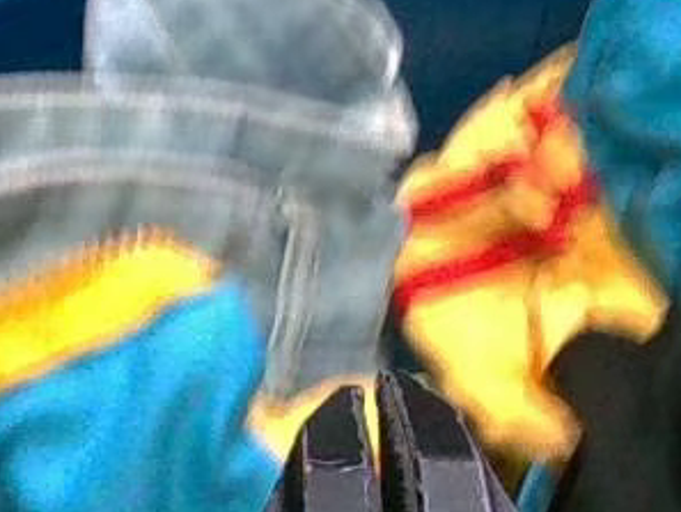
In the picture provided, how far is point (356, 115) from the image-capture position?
254 mm

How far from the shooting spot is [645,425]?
18.3 cm

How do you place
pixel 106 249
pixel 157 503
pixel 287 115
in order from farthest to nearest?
pixel 287 115 > pixel 106 249 > pixel 157 503

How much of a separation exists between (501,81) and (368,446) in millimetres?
280

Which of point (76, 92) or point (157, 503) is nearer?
point (157, 503)

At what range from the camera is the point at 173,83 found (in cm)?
23.8

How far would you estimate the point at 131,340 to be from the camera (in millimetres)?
172

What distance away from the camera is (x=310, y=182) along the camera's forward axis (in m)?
0.243

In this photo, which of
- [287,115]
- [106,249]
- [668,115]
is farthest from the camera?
[668,115]

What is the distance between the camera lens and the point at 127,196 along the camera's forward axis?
195 millimetres

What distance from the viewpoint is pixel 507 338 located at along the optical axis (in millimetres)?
281

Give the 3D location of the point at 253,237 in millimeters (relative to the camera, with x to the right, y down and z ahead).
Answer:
(-22, -4, 227)

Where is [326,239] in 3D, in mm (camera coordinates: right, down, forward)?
(-4, -4, 248)

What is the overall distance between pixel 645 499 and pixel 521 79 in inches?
8.23

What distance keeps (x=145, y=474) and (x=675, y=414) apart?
0.332 ft

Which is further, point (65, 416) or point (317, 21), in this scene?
point (317, 21)

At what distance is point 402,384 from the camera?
0.100 meters

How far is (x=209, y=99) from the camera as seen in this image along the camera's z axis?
8.86 inches

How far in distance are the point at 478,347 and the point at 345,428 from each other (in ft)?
0.613

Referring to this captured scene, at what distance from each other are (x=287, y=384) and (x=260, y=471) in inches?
3.13

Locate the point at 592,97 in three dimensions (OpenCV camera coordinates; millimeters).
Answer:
(76, -48, 299)

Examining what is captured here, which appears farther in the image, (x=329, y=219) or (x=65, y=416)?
(x=329, y=219)

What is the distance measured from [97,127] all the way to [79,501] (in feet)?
0.288
